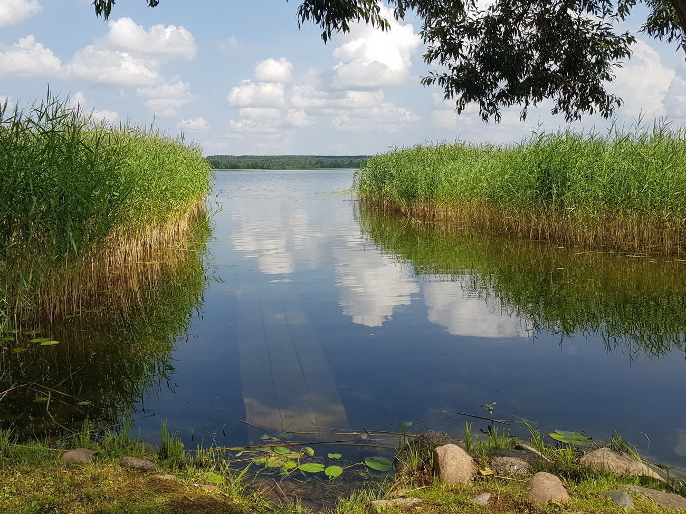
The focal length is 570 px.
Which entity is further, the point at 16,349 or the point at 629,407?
the point at 16,349

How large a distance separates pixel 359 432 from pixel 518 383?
2018 mm

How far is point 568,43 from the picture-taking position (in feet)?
27.9

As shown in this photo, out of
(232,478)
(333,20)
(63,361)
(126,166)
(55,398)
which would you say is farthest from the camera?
(126,166)

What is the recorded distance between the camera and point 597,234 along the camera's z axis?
1329 cm

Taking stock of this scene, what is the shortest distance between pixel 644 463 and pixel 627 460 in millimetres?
252

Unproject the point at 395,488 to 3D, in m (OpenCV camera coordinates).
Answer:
(0.35, 1.54, 3.82)

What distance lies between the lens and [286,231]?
19362mm

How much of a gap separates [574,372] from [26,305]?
6452 mm

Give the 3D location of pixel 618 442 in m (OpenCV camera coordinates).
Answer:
(2.11, 1.42, 4.51)

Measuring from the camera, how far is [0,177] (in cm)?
606

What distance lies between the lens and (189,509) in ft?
10.6

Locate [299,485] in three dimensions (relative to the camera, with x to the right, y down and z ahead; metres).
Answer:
(-0.29, 1.55, 3.86)

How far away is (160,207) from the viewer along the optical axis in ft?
39.9

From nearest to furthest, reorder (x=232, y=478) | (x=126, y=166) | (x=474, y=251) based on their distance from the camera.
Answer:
(x=232, y=478)
(x=126, y=166)
(x=474, y=251)

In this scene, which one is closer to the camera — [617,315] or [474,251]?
[617,315]

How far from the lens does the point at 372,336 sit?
7425 millimetres

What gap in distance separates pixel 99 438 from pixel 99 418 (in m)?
0.48

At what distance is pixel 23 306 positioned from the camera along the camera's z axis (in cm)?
716

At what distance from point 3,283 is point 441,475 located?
16.9 ft

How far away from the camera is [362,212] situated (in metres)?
26.8

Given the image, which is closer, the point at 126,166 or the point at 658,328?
the point at 658,328

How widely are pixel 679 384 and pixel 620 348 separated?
1.09 meters
